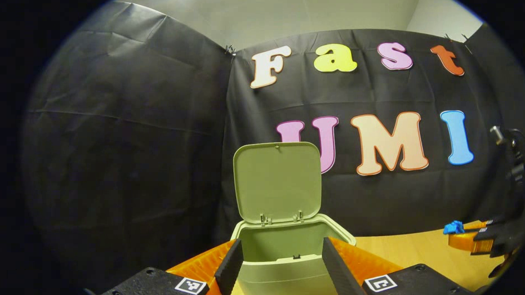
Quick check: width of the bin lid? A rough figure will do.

19 centimeters

